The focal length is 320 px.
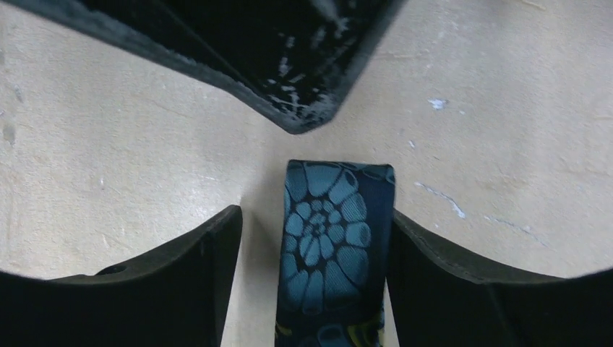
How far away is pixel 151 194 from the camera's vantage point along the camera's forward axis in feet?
0.509

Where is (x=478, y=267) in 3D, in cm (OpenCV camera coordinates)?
(4.0, 2.1, 7.5)

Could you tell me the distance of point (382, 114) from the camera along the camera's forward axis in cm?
15.0

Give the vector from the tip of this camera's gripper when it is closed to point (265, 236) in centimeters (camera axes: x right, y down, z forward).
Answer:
(-2.2, 1.4, 0.7)

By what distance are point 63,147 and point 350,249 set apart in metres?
0.149

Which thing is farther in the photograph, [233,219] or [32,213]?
[32,213]

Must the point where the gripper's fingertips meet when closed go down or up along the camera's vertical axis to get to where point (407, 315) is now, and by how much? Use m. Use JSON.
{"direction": "down", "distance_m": 0.030}

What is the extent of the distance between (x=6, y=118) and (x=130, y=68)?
0.067 meters

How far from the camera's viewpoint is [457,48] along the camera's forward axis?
0.147 m

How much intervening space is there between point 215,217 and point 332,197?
1.91 inches

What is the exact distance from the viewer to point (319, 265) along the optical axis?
106 mm

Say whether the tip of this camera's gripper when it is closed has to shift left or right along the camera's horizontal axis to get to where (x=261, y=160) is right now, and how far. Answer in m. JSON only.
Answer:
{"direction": "left", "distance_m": 0.023}

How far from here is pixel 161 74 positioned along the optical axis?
0.149 metres

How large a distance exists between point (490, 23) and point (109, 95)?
18.4 centimetres

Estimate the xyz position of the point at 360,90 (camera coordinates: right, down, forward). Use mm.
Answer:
(23, -42, 149)

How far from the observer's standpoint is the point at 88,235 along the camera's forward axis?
0.516 feet

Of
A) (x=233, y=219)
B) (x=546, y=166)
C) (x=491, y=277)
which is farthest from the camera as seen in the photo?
(x=546, y=166)

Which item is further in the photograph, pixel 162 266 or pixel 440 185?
pixel 440 185

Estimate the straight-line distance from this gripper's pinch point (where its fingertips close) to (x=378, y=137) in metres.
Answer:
0.048

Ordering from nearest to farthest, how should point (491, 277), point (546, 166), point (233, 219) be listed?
point (491, 277), point (233, 219), point (546, 166)

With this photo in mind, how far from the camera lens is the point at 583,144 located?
152 mm

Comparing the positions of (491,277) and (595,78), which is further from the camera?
(595,78)

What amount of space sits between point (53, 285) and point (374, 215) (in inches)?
3.46

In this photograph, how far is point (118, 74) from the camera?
0.149 metres

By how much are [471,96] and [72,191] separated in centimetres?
20.1

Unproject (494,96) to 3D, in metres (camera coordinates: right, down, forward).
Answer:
(0.087, -0.040, 0.149)

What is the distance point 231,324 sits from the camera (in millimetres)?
162
